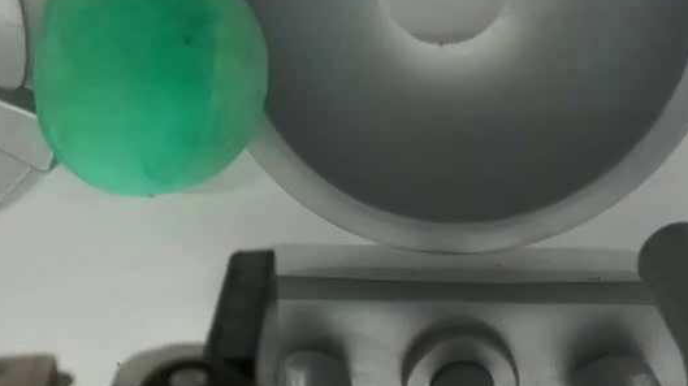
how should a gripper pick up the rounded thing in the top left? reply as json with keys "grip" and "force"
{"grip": "close the fingers around opposite sides near its widest part", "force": "gentle, in case it is soft or slippery"}
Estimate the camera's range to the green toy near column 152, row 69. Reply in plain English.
25.4 centimeters.
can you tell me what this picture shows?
it's a close-up of a rounded green object beside a big grey bowl-like dish, with a grey piece with rounded, knob-like shapes below and dark gripper-like parts at the edge, all over a pale surface.
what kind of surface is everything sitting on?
it's a plain, smooth, whitish surface.
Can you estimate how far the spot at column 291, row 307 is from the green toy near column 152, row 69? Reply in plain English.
Just about 10.9 centimeters.
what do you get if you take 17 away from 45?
45 minus 17 is 28.
